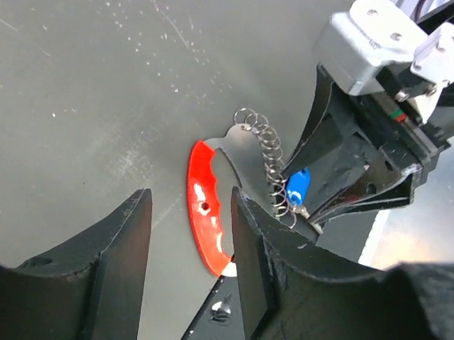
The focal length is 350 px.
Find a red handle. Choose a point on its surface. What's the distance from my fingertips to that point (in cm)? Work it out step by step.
Where the fingertips would meet: at (189, 196), depth ≈ 14.9 cm
Red handle: at (203, 205), depth ≈ 30.3 cm
Forward = object depth - fingertip depth = 30.3 - 14.9 = 15.4 cm
Right of the fingertips ≈ 1.3 cm
Down from the fingertips ≈ 2.7 cm
Total distance = sqrt(forward^2 + right^2 + down^2) = sqrt(15.4^2 + 1.3^2 + 2.7^2) = 15.7 cm
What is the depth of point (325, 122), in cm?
26.8
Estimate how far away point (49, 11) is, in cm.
29.6
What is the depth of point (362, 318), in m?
0.041
